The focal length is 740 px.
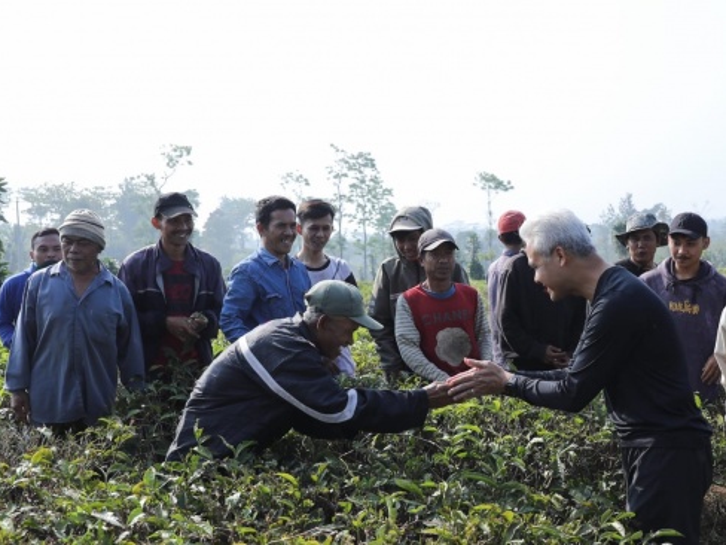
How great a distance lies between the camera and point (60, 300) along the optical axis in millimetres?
4085

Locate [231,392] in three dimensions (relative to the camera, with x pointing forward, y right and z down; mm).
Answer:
(2788, -488, 447)

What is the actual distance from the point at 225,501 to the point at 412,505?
1.90 feet

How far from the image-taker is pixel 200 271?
4599 millimetres

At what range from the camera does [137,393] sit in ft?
12.1

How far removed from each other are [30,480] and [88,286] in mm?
1840

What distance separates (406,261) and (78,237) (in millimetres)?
1965

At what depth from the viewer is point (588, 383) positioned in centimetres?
252

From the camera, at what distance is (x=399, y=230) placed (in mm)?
4682

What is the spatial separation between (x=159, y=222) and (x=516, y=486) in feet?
9.55

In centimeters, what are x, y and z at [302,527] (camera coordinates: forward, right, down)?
(223, -18, 77)

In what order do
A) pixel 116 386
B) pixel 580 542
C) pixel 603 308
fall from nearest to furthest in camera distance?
pixel 580 542 < pixel 603 308 < pixel 116 386

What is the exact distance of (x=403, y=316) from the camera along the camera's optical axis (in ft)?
14.2

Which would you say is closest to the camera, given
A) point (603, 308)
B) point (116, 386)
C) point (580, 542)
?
point (580, 542)

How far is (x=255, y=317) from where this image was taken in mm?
4423

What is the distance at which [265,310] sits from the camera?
14.5 ft

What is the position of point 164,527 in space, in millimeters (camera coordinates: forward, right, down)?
(2135, -562, 724)

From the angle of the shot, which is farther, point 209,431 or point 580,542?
point 209,431

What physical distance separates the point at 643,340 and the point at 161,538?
1644 mm

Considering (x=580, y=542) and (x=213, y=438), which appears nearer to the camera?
(x=580, y=542)

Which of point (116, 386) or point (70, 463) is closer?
point (70, 463)

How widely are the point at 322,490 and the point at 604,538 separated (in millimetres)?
889

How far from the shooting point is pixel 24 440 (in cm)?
310
